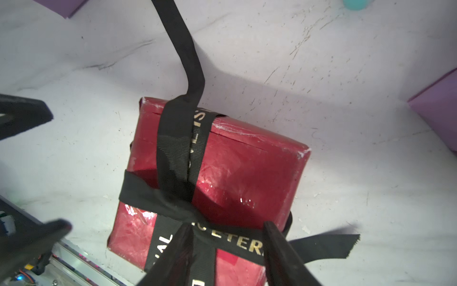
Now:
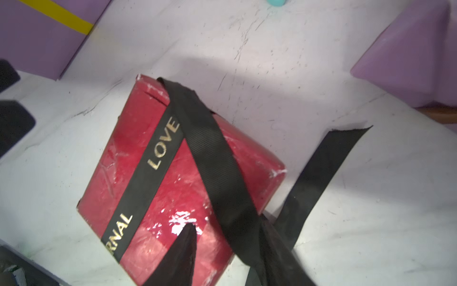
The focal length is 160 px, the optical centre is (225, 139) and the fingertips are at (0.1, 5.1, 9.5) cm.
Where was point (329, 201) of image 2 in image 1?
[349, 213]
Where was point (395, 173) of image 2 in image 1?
[414, 202]
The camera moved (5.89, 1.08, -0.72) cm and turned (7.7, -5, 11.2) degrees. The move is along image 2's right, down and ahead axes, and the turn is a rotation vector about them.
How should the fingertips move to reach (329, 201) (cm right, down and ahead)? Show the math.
In image 1: (349, 213)
Lens distortion: small
With the camera's turn undone = (349, 213) rotated by (-7.7, 5, -11.2) degrees = (400, 217)
Parallax in x = 400 - 329 = 71 px
Pixels from centre = 400 - 225 = 175 px
Depth = (focal length × move right - pixels from centre × move ahead) / parallax = (160 × 5.89 - 175 × (-0.72)) / 71 = (942.4 - (-126)) / 71 = 1068.4 / 71 = 15.0 cm
Right of the camera ≈ 9.7 cm
Down from the camera ≈ 5.4 cm
Offset = (right, down, depth) - fingertips = (9.7, 5.4, 15.0) - (0.1, 5.1, 9.5) = (9.6, 0.3, 5.5) cm
Would the fingertips close on that exact spot? no
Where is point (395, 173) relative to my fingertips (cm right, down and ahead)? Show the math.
In image 1: (414, 202)
Lens distortion: small
With the camera's turn undone = (414, 202) rotated by (-7.7, 5, -11.2) degrees = (476, 190)
Parallax in x = 476 - 395 = 81 px
Pixels from centre = 476 - 225 = 251 px
Depth = (focal length × move right - pixels from centre × move ahead) / parallax = (160 × 5.89 - 251 × (-0.72)) / 81 = (942.4 - (-180.72)) / 81 = 1123.12 / 81 = 13.9 cm
Right of the camera ≈ 14.8 cm
Down from the camera ≈ 2.7 cm
Offset = (right, down, depth) - fingertips = (14.8, 2.7, 13.9) - (0.1, 5.1, 9.5) = (14.7, -2.4, 4.4) cm
Would the fingertips close on that exact spot? no
